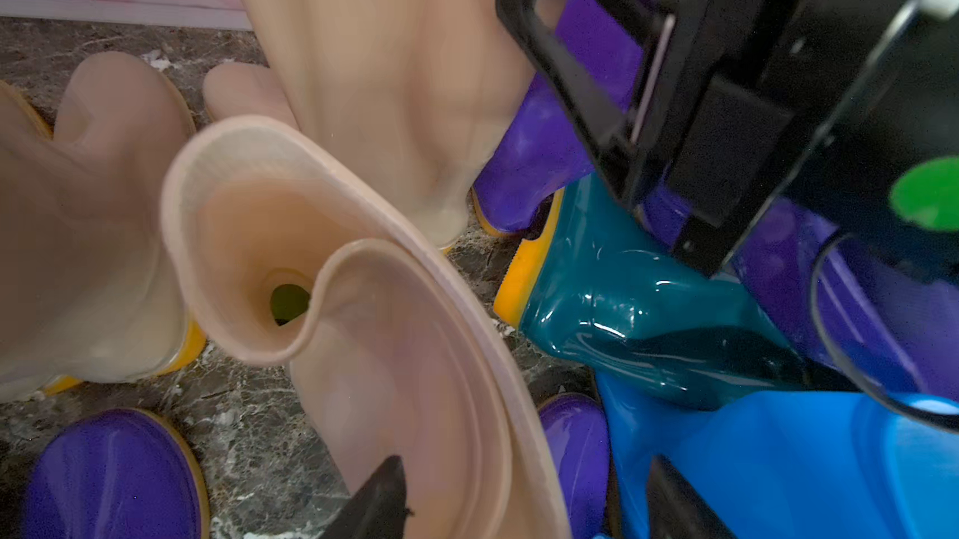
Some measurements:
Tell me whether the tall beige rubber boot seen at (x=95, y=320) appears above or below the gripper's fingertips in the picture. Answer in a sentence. In the picture, the tall beige rubber boot seen at (x=95, y=320) is above the gripper's fingertips.
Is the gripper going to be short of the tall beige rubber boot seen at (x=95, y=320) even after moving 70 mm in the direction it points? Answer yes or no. yes
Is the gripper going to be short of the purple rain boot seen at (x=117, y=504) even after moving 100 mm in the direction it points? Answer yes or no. no
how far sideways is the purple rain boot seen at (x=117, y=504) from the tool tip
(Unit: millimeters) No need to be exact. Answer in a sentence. Measured sideways from the fingers, the position of the purple rain boot seen at (x=117, y=504) is 249 mm left.
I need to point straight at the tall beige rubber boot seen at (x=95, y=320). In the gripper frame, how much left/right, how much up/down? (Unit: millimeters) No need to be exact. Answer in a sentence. In the tool frame, pointing the fingers straight at the tall beige rubber boot seen at (x=95, y=320) calls for a shift of 230 mm left and 29 mm down.
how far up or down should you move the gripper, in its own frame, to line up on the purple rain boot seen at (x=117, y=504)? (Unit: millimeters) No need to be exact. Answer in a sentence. In the tool frame, the vertical correction needed to align with the purple rain boot seen at (x=117, y=504) is 140 mm down.
